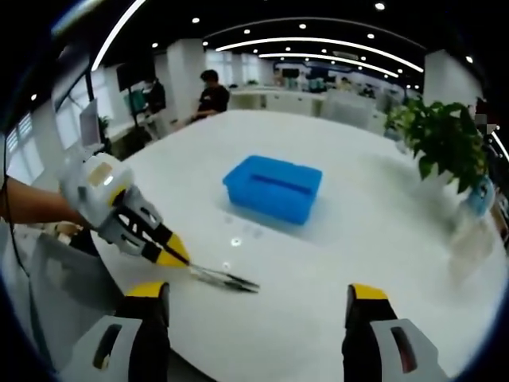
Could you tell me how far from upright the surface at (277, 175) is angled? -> About 13°.
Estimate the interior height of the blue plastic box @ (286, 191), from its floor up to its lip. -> About 5.0cm.
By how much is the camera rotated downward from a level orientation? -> About 38°.
